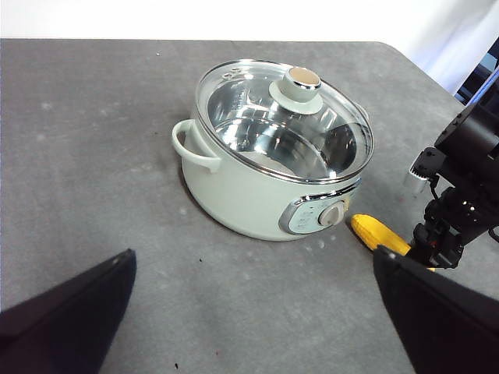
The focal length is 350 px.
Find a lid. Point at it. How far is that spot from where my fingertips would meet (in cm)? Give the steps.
Where the fingertips would meet: pixel (255, 258), depth ≈ 13.3 cm
Lid: pixel (309, 138), depth ≈ 56.1 cm
Ahead = object depth − fingertip depth = 56.1 − 13.3 = 42.8 cm
Right of the fingertips ≈ 8.5 cm
Down from the fingertips ≈ -10.5 cm
Straight-line distance = √(ahead² + right² + down²) = √(42.8² + 8.5² + (-10.5)²) = 44.9 cm
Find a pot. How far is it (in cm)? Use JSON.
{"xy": [276, 149], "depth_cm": 57.8}
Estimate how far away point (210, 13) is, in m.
0.787
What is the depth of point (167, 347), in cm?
36.5
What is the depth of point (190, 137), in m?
0.426
